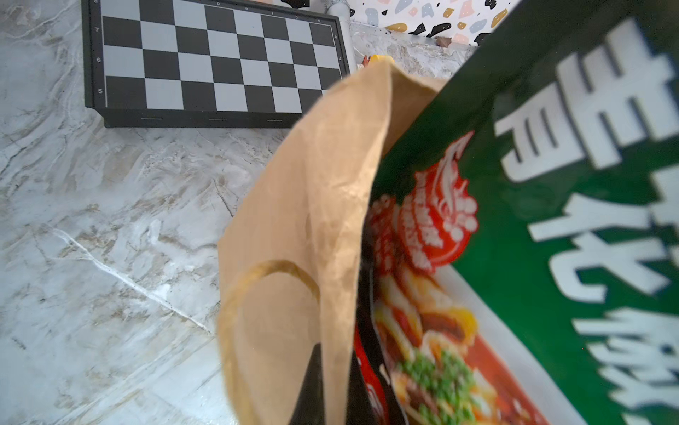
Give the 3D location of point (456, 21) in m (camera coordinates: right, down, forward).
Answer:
(0.281, -0.436, 0.554)

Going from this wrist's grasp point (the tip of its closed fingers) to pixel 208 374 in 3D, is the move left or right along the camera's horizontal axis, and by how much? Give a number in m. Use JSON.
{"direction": "left", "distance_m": 0.158}

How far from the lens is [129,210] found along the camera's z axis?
0.30 metres

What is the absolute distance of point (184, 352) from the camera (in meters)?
0.29

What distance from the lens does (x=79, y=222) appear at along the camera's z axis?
0.28 metres

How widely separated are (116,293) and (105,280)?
0.02 m

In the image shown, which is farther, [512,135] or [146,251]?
[146,251]

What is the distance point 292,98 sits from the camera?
0.36 metres

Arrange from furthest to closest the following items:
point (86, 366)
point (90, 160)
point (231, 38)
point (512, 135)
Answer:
1. point (231, 38)
2. point (90, 160)
3. point (86, 366)
4. point (512, 135)

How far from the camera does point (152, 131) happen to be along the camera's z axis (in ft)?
1.06

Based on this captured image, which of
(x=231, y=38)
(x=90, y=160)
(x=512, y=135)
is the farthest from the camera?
(x=231, y=38)

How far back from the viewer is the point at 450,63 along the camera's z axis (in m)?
0.56

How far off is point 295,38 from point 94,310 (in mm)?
438

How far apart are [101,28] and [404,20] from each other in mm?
539

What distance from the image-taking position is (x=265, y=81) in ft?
1.15

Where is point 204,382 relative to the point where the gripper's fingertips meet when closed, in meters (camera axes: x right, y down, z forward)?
(-0.162, 0.135, 0.196)

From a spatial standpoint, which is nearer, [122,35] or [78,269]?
[78,269]

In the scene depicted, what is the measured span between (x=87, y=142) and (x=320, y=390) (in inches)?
15.99

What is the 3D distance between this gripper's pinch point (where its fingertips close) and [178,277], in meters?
0.29

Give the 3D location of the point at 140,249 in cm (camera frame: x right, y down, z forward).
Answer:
(-24.3, 3.4, 29.5)

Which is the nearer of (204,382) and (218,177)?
(204,382)

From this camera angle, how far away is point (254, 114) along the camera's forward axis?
1.116ft

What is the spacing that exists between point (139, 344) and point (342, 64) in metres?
0.47

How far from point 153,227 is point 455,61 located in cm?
68.7

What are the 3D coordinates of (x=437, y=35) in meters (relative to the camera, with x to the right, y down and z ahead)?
(0.247, -0.421, 0.578)

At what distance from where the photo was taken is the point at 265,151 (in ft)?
1.22

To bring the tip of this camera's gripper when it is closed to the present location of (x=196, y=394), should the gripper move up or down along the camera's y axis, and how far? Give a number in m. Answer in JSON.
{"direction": "down", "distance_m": 0.146}
